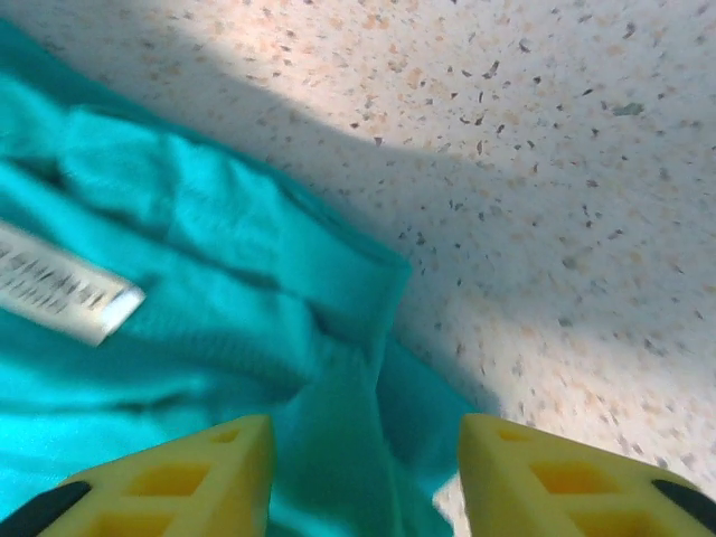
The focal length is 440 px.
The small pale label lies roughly 8.1 centimetres from the fingertips.
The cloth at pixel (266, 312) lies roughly 4.1 centimetres from the fingertips.
